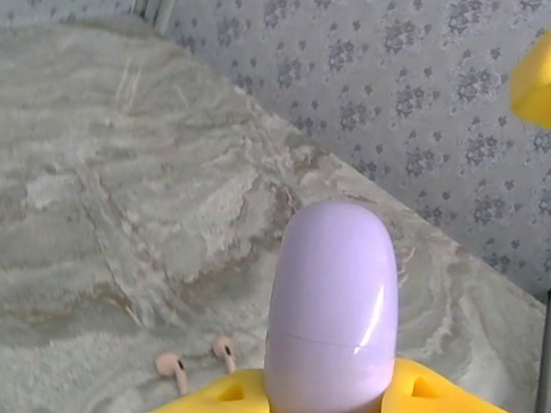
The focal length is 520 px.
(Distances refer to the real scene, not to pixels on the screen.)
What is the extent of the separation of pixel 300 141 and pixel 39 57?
324mm

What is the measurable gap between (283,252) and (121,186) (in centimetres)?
43.8

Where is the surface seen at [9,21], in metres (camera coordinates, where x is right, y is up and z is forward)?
(-0.322, 0.224, 0.652)

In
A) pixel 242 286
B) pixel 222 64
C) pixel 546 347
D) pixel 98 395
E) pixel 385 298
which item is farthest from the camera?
pixel 222 64

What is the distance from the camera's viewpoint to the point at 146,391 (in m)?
0.358

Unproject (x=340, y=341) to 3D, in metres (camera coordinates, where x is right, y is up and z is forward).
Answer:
(0.009, -0.019, 0.073)

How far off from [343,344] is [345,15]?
69.0 cm

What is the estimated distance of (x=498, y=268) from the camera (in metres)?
0.726

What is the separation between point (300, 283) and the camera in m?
0.077

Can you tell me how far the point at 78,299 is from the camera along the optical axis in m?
0.390

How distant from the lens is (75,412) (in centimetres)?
32.9

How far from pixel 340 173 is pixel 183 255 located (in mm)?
285

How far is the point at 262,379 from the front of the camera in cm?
8.2

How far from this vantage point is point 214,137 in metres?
0.621

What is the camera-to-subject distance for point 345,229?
83mm

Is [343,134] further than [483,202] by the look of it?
Yes
